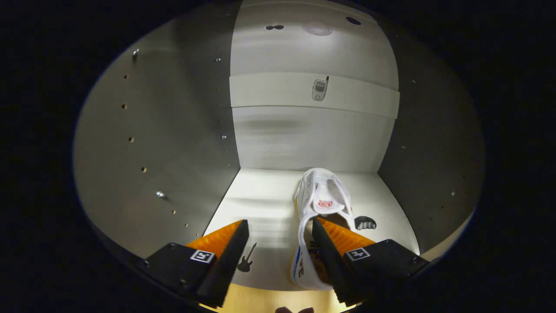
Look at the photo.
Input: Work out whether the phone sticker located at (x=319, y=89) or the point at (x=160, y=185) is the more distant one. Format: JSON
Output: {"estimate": "phone sticker located at (x=319, y=89)"}
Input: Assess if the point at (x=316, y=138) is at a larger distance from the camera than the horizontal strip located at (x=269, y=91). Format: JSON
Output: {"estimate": true}
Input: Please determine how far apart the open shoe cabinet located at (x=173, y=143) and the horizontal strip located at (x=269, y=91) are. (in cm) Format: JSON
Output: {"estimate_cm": 19.0}
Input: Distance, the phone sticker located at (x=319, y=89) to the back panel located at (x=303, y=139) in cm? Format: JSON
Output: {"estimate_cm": 11.6}
